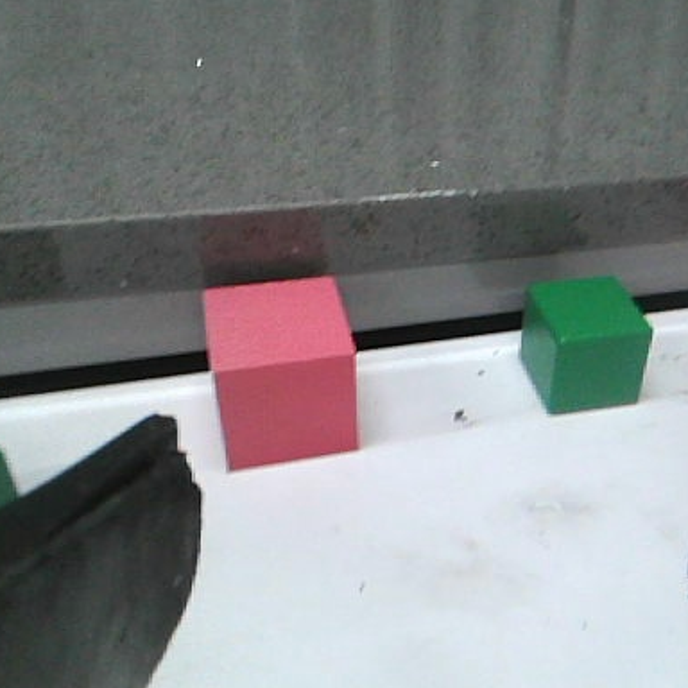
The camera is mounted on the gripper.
Quick check: the red cube at (278,337) wider than 10 cm?
Answer:
no
How far back from the lens is the red cube at (278,337)?
Answer:
about 37.7 cm
Guess the length of the red cube at (278,337).
Answer:
about 8.0 cm
